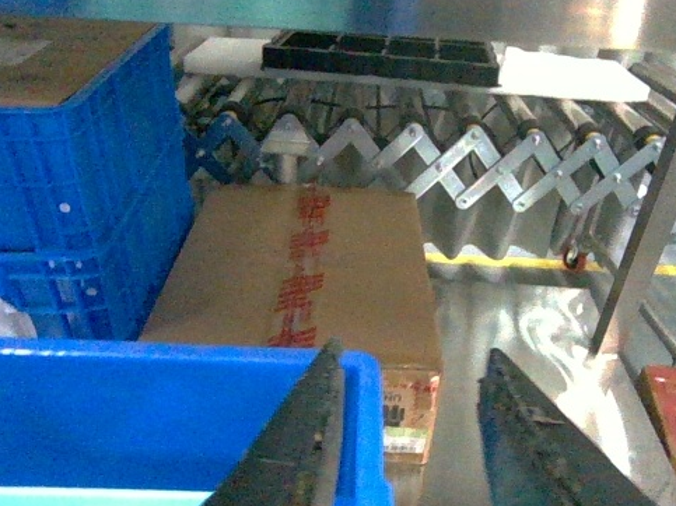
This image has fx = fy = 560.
Q1. Is point x=101, y=236 more remote from the camera than point x=245, y=130?
A1. No

Q2. Is it the case that point x=52, y=37 is closer to the camera than point x=416, y=133?
A2. Yes

Q3. What's the camera depth reading for point x=164, y=51? Answer in a sentence.
A3. Its depth is about 82.3 centimeters.

Q4. How much farther from the viewer is point x=409, y=154 than point x=188, y=317? Answer in a sentence.
A4. It's 30.6 centimeters deeper.

Q5. what's the real distance point x=416, y=133 to point x=188, y=317
Answer in a sentence.
A5. That's roughly 52.5 centimeters.

